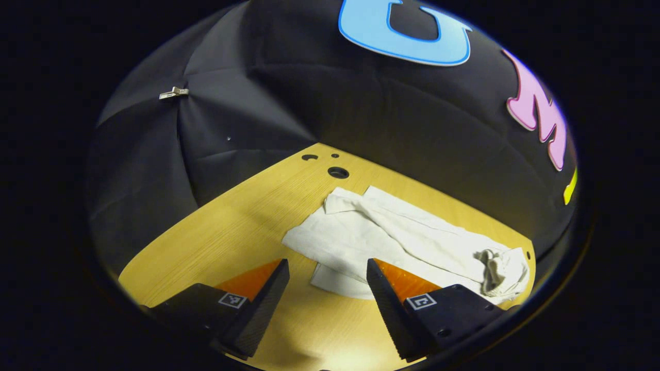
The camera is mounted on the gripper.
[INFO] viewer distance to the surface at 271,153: 52 cm
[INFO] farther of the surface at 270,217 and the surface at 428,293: the surface at 270,217
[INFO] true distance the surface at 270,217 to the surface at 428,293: 25 cm
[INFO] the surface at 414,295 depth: 8 cm
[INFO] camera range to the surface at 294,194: 32 cm
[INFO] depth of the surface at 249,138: 47 cm
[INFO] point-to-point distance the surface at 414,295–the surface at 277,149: 55 cm
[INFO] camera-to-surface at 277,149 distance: 51 cm
